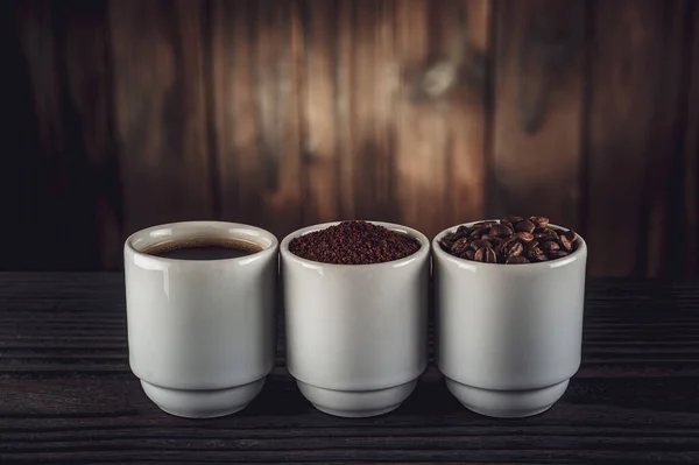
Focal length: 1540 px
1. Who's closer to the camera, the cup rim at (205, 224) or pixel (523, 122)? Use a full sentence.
Weighing the cup rim at (205, 224) against pixel (523, 122) for camera distance, the nearer is the cup rim at (205, 224).
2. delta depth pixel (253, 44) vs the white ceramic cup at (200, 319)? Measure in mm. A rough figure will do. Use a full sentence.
The depth gap between the white ceramic cup at (200, 319) and the farther pixel (253, 44) is 245 mm.
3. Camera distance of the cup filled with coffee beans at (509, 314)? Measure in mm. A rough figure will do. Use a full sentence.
From where the picture was taken, the cup filled with coffee beans at (509, 314) is about 665 mm away.
